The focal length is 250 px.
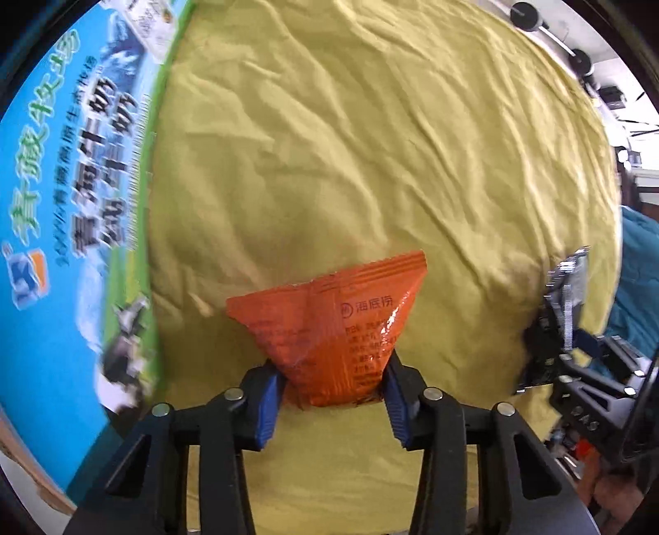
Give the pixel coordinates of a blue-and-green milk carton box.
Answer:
(78, 206)

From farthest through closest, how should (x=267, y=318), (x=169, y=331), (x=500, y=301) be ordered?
(x=500, y=301), (x=169, y=331), (x=267, y=318)

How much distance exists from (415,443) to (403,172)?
0.398 ft

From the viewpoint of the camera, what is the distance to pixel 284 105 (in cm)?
10.3

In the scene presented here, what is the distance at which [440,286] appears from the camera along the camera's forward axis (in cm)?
13.8

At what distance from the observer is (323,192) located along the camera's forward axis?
0.117 meters

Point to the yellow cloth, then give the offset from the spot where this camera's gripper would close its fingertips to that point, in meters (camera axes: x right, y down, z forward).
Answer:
[371, 144], offset (0.021, -0.103, -0.016)

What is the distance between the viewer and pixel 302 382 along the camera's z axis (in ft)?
0.289

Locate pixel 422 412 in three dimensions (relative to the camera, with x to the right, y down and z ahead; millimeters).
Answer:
(30, 43, 70)

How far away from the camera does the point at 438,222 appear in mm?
129

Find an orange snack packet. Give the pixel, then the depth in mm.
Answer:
[334,329], 88 mm

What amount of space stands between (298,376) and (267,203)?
0.079 m

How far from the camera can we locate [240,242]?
0.117 meters

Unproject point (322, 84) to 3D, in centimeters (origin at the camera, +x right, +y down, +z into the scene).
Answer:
(-0.4, -10.0, 10.2)

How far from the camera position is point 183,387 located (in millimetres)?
128

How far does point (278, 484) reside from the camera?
0.163 meters

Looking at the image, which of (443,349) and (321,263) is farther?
(443,349)

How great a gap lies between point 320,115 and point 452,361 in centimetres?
16.9

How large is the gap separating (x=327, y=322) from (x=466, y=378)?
0.136m

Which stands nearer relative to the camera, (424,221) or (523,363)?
(424,221)
